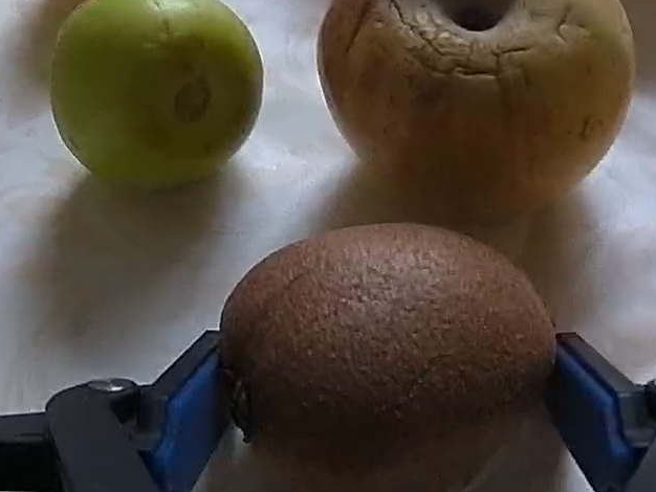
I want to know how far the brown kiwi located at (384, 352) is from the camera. 10.9 centimeters
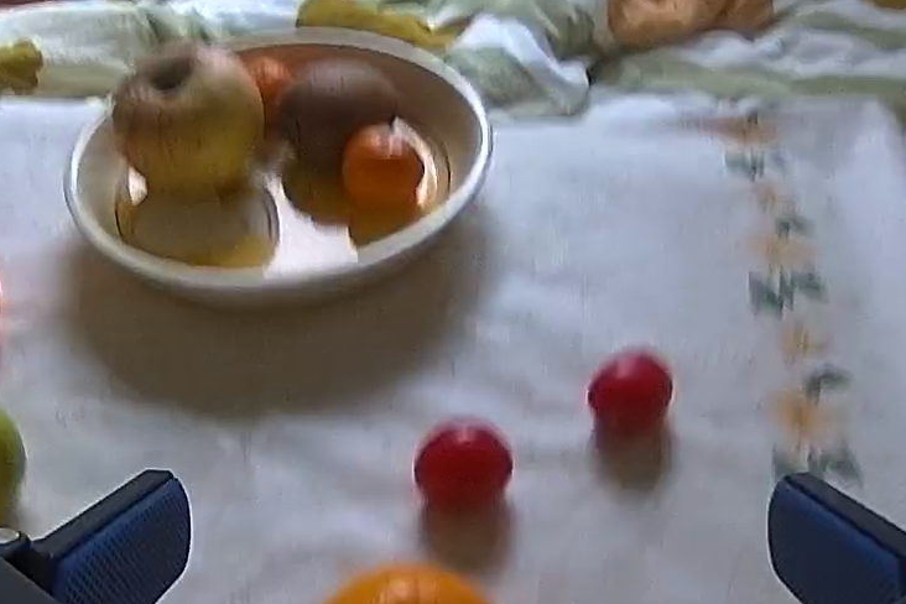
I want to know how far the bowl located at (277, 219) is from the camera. 41.0 centimeters
